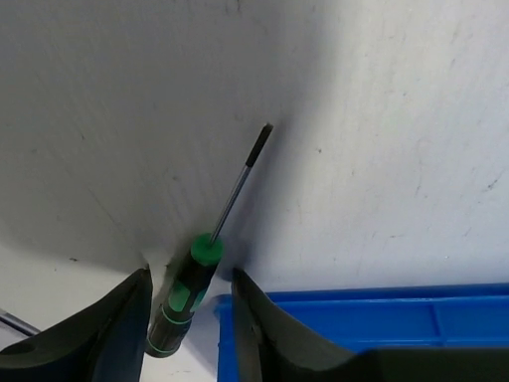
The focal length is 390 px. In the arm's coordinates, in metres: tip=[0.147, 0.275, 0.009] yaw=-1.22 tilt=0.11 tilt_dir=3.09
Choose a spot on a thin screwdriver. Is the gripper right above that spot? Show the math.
Thin screwdriver: at (182, 299)
Going straight down, the gripper lands at: (190, 277)
Error right in the picture ≈ -0.002 m
Error up in the picture ≈ 0.003 m
Picture right, in the arm's axes = (cos(yaw), sin(yaw)) = (cos(-1.22), sin(-1.22)) = (0.344, -0.939)
Picture up, in the arm's axes = (-sin(yaw), cos(yaw)) = (0.939, 0.344)
Move = error right * picture right + error up * picture up = -0.002 * (0.344, -0.939) + 0.003 * (0.939, 0.344) = (0.002, 0.003) m
Target = tip + move = (0.147, 0.275) + (0.002, 0.003) = (0.149, 0.278) m
Length of the move = sqrt(0.002^2 + 0.003^2) = 0.004 m
Lined up (within 0.02 m)? 0.004 < 0.02, so yes
